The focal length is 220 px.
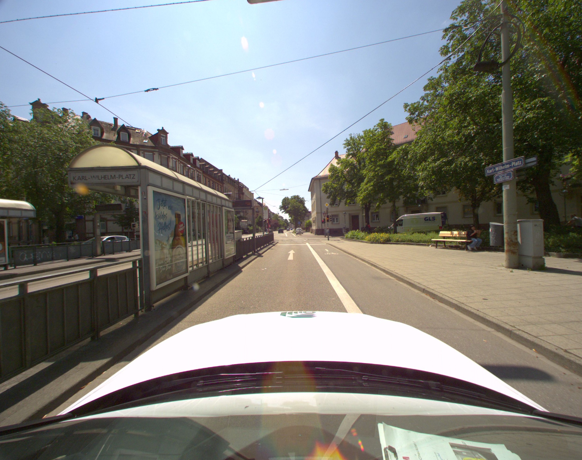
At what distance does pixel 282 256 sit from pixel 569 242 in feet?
36.5

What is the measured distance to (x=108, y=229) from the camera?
33.6 m

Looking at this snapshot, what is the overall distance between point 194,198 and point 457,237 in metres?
12.4

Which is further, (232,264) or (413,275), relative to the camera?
(232,264)

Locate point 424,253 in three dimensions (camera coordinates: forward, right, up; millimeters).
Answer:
(9955, 5935, -1108)

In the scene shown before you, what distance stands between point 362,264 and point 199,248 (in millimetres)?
6087

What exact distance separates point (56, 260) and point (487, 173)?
1896cm

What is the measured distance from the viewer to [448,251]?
9.93 meters

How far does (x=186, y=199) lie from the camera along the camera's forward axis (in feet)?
16.9

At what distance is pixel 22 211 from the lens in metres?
8.80

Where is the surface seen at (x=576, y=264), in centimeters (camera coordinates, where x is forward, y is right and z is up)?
(610, 790, -98)

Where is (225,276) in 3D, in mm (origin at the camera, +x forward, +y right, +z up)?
(6757, -2157, -1474)

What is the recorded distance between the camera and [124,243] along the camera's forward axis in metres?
15.7

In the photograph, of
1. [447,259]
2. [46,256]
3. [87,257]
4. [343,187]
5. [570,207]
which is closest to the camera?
[447,259]

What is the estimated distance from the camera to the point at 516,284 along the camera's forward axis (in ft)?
15.8

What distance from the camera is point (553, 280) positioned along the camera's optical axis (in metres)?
4.94

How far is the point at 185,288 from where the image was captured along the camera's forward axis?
16.8ft

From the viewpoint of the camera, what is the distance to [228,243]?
27.0 ft

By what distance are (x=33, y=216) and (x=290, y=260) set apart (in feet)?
36.1

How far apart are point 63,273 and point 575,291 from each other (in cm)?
1613

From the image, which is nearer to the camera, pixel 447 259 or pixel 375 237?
pixel 447 259

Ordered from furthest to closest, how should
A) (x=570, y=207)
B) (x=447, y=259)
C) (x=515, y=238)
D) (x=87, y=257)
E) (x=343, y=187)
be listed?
(x=343, y=187) > (x=570, y=207) > (x=87, y=257) > (x=447, y=259) > (x=515, y=238)

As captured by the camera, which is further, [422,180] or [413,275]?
[422,180]
